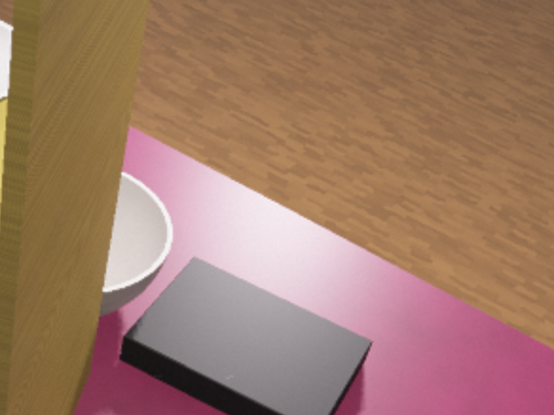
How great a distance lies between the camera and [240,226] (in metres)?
0.778

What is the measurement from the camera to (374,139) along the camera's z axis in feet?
8.743

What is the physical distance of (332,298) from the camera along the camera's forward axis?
738 millimetres

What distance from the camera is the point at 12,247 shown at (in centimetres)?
35.4

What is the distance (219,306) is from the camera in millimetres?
672

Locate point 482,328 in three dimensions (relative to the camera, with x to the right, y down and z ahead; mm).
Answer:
(144, 85, 748)

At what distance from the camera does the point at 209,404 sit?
0.631 metres

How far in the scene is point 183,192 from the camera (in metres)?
0.796

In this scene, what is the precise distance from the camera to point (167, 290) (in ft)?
2.205

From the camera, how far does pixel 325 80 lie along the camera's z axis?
2.842 meters
